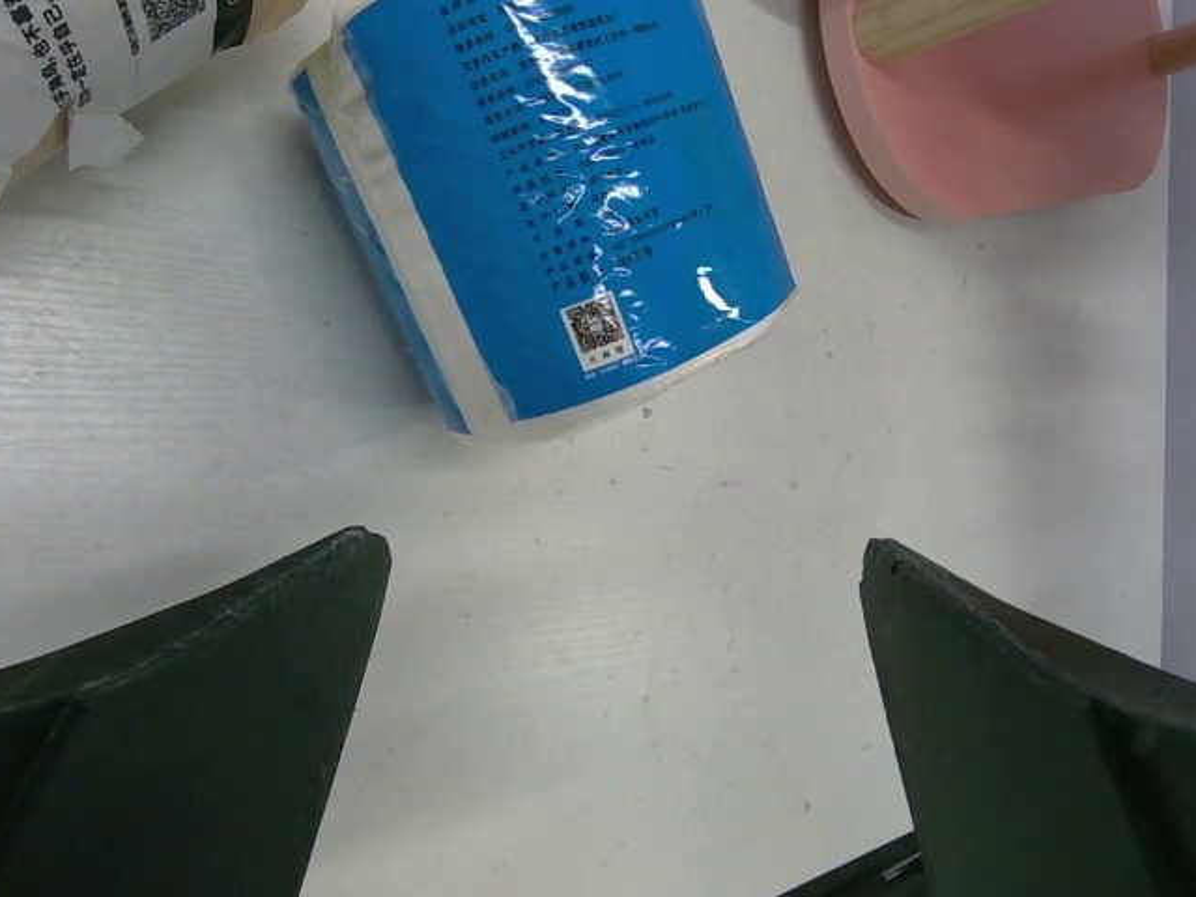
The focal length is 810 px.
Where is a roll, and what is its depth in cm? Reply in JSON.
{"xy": [527, 135], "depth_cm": 17.3}
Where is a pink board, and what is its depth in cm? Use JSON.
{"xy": [1011, 122], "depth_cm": 45.0}
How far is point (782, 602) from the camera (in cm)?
37.4
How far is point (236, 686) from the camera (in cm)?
9.7
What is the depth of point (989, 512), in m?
0.496
